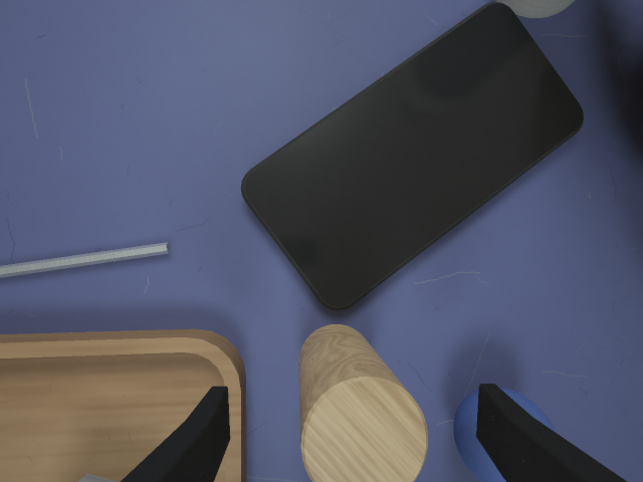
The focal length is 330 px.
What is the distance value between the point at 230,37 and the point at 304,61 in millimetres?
37

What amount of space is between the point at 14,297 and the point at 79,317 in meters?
0.029

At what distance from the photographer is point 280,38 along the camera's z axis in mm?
161

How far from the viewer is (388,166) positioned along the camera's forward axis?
0.508ft

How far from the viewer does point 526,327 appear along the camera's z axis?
16.6 cm

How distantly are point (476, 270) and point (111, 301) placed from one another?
173 mm

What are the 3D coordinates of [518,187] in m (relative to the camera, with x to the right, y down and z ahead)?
(0.099, -0.027, 0.168)

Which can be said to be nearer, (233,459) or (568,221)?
(233,459)

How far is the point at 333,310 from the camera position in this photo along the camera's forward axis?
0.520 feet

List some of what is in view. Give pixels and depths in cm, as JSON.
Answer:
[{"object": "cylinder", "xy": [356, 413], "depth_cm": 9.0}, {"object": "phone", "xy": [412, 156], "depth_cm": 15.6}]

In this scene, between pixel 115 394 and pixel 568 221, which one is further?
pixel 568 221

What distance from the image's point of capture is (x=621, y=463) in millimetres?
167

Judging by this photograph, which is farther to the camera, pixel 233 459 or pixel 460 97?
pixel 460 97

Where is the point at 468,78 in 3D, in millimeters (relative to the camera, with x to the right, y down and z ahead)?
(70, -77, 159)

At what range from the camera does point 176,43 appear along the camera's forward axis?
0.157 metres

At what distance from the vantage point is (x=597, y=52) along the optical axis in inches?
6.85

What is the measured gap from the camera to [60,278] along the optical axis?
150 mm

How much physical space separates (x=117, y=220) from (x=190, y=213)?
1.29 inches
